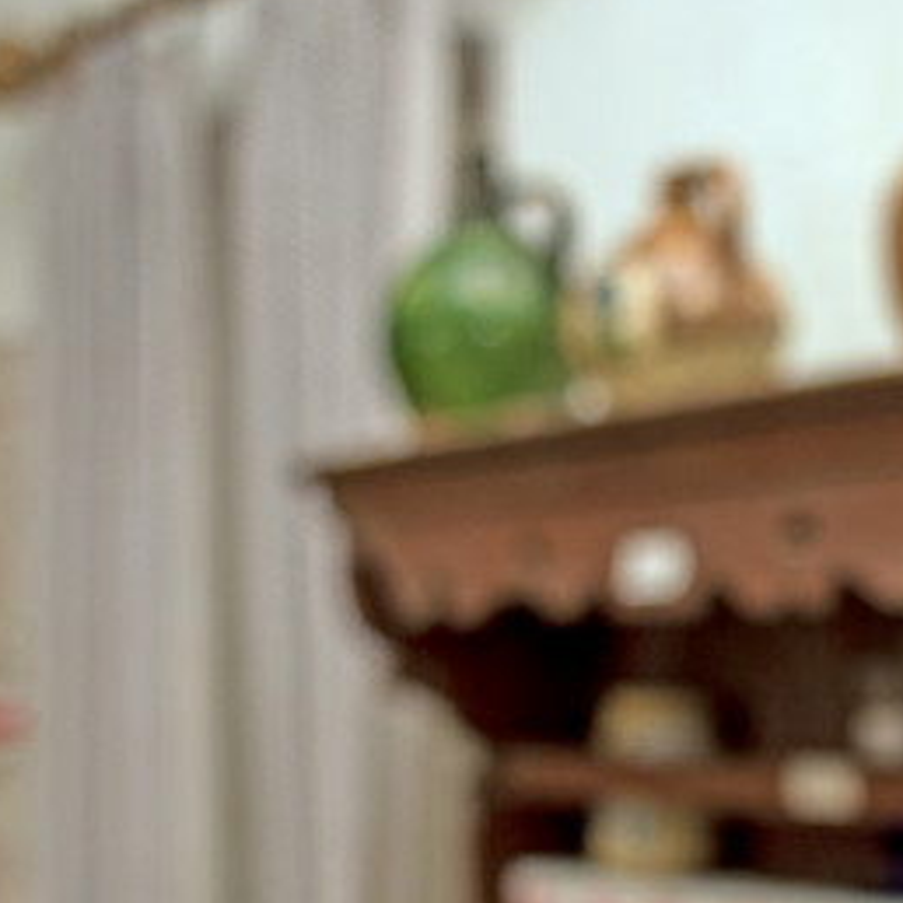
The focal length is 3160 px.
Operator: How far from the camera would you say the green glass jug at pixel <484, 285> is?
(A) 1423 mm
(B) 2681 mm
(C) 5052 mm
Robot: B
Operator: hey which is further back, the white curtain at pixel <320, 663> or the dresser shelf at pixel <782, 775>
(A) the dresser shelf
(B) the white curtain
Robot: B
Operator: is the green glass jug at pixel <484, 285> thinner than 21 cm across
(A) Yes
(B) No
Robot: A
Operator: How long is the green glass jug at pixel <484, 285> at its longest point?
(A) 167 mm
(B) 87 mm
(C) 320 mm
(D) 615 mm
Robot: C
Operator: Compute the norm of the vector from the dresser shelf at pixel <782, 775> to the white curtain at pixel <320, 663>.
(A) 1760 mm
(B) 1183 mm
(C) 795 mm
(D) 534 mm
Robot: C
